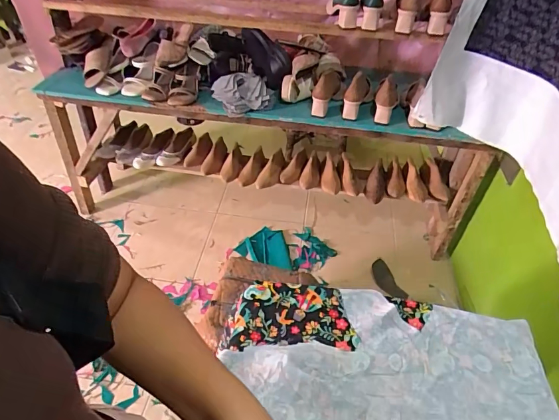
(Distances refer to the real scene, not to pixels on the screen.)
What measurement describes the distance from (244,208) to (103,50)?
0.83 metres

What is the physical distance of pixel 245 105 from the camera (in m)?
1.26

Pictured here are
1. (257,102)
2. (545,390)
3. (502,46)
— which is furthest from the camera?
(257,102)

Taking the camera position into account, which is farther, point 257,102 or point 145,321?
point 257,102

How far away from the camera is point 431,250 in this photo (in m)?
1.61

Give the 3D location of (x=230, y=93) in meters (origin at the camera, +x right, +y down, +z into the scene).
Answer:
(-0.152, -0.364, 1.245)

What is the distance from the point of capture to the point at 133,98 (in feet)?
4.32

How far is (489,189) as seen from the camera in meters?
1.29

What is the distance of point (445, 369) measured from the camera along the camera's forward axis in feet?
1.95

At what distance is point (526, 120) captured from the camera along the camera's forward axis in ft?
3.55

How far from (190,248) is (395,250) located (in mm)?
830

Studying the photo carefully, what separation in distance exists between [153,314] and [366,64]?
1401 mm

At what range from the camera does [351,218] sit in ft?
5.71

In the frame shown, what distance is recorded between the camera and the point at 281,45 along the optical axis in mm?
1319

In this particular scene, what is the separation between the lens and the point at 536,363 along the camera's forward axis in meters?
0.60

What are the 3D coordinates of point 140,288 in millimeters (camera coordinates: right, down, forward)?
(-127, 72, 363)

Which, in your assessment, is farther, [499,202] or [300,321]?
[499,202]

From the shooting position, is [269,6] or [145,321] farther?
[269,6]

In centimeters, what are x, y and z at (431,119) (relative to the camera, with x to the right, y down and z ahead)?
(45.7, -27.2, 119.7)

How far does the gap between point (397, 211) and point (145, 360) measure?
1552mm

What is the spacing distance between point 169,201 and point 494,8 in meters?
1.42

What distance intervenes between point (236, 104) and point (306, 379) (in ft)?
3.02

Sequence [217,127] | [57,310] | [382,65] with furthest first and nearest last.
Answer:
[217,127], [382,65], [57,310]
